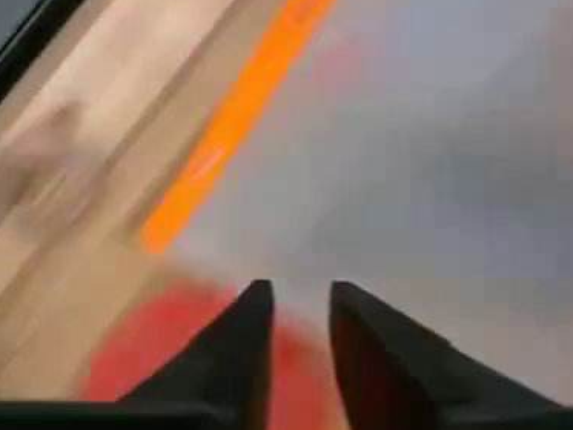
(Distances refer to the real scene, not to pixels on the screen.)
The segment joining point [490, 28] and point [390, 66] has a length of 5.1 cm.
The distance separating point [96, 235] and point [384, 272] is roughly 17.7 cm.
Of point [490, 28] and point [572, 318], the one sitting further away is point [490, 28].
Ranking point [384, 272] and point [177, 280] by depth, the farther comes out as point [177, 280].
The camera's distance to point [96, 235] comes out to 30.0 cm.
